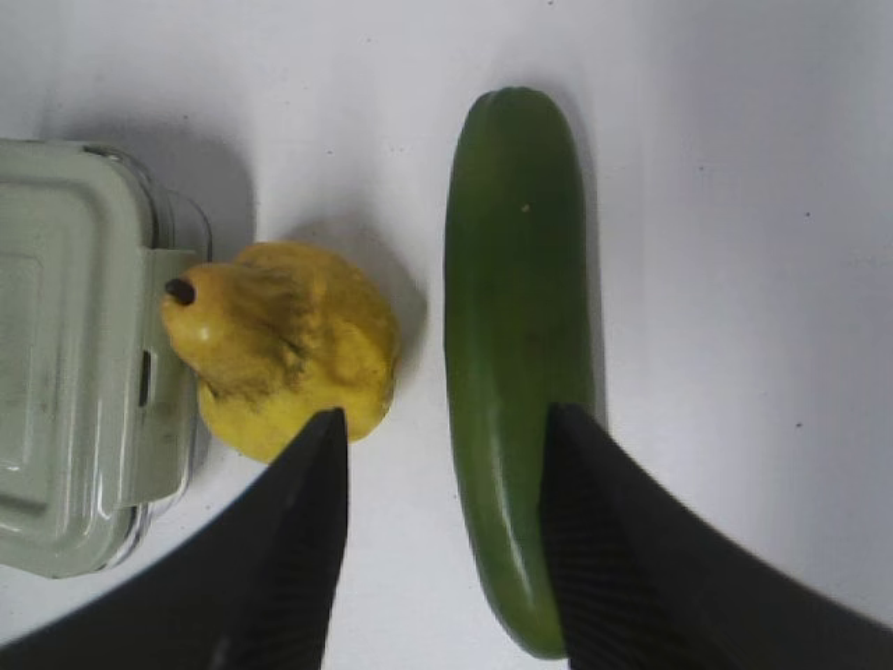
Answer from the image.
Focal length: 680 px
How should the gripper move sideways to get away from the cucumber: to the left or to the right?
Answer: Left.
If the pear stays put, which way does the cucumber go to reach it, right or left?
Answer: Left.
